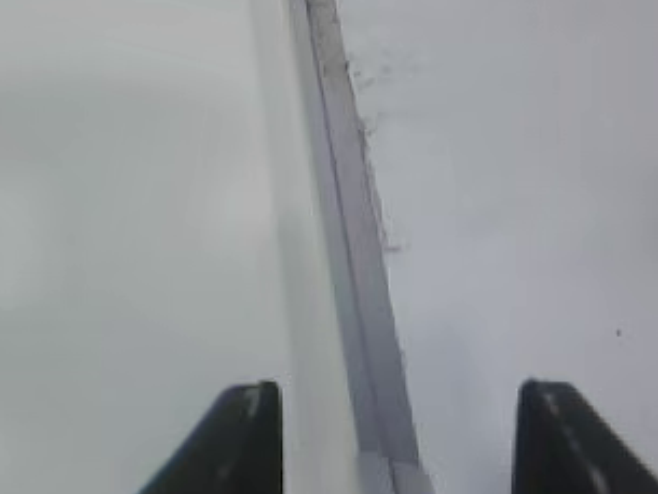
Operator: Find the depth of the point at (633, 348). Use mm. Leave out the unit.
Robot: 315
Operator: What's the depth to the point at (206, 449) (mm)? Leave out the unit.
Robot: 101
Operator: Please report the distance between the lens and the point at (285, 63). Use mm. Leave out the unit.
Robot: 385
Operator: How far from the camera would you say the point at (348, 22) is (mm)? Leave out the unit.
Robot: 386
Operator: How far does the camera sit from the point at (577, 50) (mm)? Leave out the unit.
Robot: 372
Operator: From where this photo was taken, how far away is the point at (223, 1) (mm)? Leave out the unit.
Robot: 402
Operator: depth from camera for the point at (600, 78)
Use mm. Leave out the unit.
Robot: 365
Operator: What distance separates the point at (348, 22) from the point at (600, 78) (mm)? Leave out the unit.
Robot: 94
